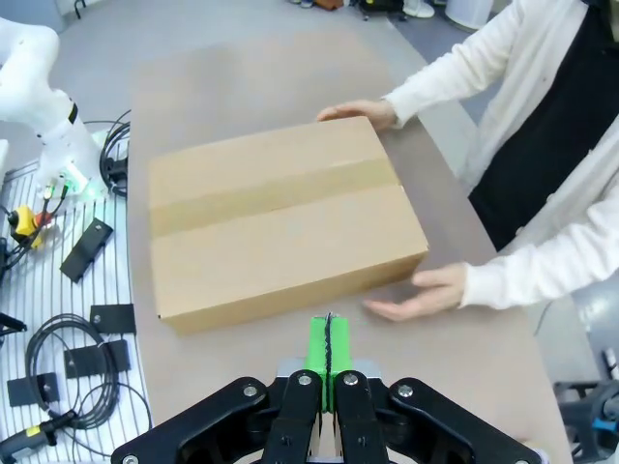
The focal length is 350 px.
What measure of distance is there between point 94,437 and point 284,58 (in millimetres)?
921

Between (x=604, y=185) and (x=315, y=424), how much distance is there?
0.534m

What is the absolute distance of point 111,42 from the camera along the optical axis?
88.90 inches

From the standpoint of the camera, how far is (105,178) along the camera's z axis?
72.4cm

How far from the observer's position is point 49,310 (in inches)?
23.83

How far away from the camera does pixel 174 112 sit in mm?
667

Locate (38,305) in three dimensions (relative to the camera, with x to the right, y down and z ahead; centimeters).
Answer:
(-61.0, 14.5, 60.7)

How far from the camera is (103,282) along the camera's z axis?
0.646 m

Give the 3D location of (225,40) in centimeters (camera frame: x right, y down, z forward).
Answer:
(-61.8, -146.5, 221.2)

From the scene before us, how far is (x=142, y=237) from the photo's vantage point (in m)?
0.534

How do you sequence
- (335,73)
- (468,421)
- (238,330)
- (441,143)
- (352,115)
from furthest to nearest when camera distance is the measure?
(441,143)
(335,73)
(352,115)
(238,330)
(468,421)

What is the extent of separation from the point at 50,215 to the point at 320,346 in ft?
2.649

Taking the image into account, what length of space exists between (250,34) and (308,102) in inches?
80.59

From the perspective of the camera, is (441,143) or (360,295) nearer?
(360,295)

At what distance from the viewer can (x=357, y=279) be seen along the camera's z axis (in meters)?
0.452

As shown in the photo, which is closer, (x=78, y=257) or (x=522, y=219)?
(x=522, y=219)

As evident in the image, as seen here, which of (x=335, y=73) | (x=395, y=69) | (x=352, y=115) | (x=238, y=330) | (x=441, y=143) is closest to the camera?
(x=238, y=330)

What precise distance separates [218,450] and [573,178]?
1.866 ft

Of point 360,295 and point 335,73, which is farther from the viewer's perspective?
point 335,73

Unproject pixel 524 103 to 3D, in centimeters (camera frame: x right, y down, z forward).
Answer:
(36.6, -23.5, 49.0)

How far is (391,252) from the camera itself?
425 millimetres

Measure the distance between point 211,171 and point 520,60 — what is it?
0.532 m

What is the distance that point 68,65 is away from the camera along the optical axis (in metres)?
2.142
